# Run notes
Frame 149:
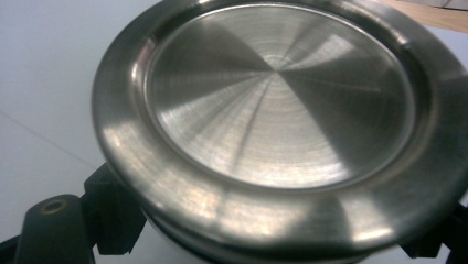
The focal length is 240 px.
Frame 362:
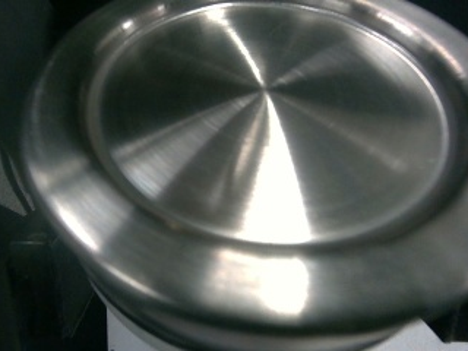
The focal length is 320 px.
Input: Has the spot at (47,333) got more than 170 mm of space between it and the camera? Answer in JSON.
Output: {"estimate": false}
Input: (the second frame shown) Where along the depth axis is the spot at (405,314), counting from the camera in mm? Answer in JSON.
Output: {"estimate_mm": 59}
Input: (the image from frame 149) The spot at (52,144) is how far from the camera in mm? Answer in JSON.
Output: {"estimate_mm": 182}
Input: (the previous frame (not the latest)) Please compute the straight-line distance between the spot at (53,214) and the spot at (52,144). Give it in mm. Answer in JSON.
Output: {"estimate_mm": 149}
